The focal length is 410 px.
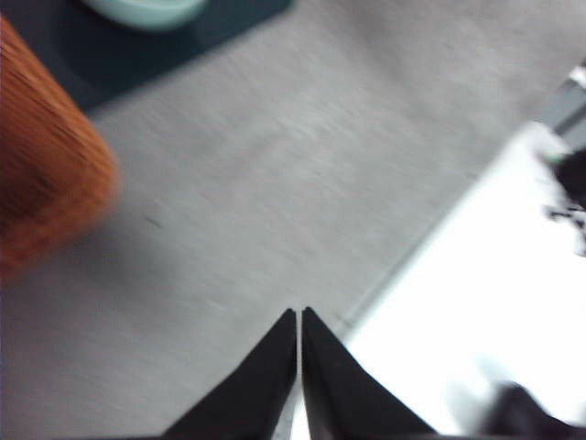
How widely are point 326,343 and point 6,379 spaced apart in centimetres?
23.5

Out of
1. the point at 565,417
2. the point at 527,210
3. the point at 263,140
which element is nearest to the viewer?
the point at 263,140

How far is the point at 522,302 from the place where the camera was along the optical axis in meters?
0.409

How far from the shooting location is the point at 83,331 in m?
0.261

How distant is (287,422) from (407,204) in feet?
0.707

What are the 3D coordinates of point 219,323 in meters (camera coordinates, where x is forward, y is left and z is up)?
(0.294, 0.057, -0.072)

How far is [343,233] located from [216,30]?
0.210 meters

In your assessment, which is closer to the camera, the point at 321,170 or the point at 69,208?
the point at 69,208

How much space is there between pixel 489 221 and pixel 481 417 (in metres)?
0.185

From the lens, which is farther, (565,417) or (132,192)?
(565,417)

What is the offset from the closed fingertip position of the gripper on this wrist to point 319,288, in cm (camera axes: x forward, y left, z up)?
(20.8, -1.4, -2.4)

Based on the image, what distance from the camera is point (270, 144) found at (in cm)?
35.5

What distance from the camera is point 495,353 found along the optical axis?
0.378m

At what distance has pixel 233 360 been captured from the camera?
0.950 ft

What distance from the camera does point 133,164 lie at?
0.304m

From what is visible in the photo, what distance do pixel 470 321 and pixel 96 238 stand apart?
1.036 ft

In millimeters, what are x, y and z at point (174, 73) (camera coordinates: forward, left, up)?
(340, 102, 120)

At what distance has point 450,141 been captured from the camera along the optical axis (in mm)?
440

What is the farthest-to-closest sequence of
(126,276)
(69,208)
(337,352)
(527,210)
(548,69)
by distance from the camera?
(548,69) → (527,210) → (126,276) → (69,208) → (337,352)

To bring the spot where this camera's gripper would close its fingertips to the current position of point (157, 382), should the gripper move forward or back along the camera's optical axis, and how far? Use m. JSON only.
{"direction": "forward", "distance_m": 0.145}

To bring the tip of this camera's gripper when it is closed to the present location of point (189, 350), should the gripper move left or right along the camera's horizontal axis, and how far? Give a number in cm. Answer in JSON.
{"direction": "left", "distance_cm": 7.6}

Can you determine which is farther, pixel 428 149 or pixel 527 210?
pixel 527 210

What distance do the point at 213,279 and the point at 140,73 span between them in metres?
0.172

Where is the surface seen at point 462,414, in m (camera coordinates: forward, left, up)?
(0.345, -0.134, -0.160)

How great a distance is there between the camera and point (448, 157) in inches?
16.99

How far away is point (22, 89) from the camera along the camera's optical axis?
0.798ft

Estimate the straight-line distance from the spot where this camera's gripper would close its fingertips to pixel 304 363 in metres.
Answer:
0.018
